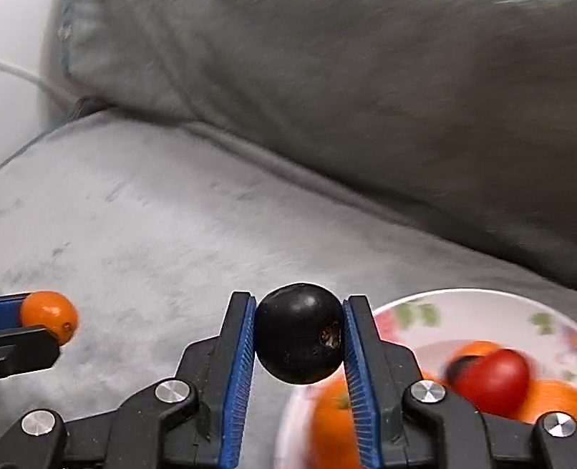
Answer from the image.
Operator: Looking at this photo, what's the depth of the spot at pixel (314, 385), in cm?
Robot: 20.7 cm
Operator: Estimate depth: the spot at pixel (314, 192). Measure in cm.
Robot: 35.1 cm
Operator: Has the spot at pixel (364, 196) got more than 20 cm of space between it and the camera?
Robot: yes
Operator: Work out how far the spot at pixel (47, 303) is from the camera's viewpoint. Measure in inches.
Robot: 6.6 in
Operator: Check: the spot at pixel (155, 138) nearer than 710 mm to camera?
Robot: yes
